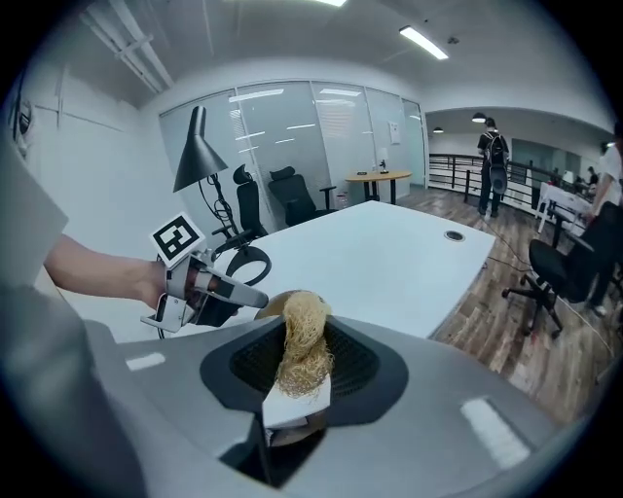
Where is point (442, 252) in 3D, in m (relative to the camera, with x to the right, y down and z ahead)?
(0.323, 0.020, 0.288)

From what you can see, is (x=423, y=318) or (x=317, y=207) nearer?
(x=423, y=318)

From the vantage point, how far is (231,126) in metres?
1.45

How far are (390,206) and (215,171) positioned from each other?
26.18 inches

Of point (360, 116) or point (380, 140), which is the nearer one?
point (360, 116)

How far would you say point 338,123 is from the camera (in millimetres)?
1897

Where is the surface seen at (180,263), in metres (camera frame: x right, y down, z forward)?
(-0.161, 0.024, 0.148)

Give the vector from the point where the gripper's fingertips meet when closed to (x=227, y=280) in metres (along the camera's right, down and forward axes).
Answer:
(-0.104, -0.004, 0.073)

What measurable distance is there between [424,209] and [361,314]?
2.85 metres

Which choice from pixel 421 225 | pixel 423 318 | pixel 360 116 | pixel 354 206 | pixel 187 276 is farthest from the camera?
pixel 360 116

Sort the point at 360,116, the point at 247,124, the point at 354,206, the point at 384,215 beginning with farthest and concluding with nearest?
the point at 360,116, the point at 247,124, the point at 354,206, the point at 384,215

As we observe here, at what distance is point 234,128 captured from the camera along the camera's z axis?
1.47 metres

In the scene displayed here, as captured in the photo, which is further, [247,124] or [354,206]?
[247,124]

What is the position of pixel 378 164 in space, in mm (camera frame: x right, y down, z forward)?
(1010, -1178, 1916)

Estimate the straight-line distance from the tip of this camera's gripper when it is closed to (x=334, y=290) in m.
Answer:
0.19

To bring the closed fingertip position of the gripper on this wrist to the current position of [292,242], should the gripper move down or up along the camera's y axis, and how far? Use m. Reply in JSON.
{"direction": "up", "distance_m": 0.058}

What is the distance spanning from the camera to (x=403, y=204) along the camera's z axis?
8.409 feet

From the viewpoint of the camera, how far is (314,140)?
1.89 m

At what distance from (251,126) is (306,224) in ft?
6.06

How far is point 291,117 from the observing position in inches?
64.95

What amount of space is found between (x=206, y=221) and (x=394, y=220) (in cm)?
212.6

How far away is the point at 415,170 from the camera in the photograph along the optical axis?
2933mm

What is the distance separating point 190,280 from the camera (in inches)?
6.33

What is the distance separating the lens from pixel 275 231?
213.9cm

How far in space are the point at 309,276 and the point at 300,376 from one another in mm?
258

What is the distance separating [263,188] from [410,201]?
9.206ft

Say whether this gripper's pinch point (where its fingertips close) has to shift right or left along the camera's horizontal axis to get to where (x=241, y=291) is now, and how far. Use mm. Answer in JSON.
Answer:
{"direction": "left", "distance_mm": 87}
